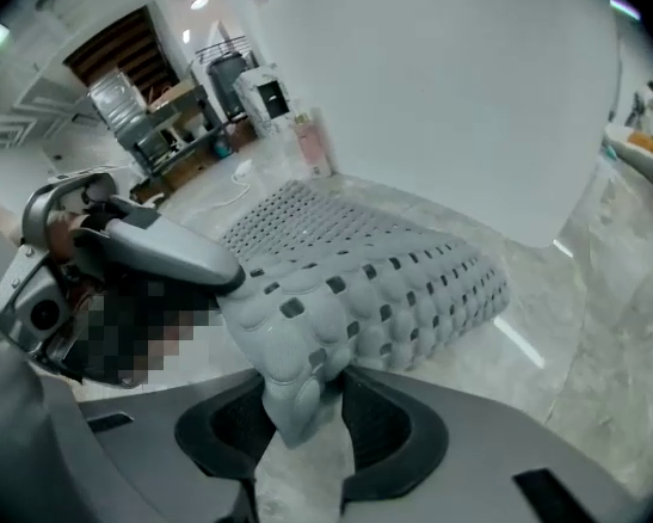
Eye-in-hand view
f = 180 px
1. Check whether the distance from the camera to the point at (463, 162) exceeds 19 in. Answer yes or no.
No
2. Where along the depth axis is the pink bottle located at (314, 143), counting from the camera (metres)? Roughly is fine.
0.51
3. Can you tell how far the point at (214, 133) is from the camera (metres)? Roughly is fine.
1.67
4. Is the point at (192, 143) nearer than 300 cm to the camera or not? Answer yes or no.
Yes
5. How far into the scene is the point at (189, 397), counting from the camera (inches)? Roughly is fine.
2
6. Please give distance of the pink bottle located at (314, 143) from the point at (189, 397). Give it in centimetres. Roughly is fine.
62
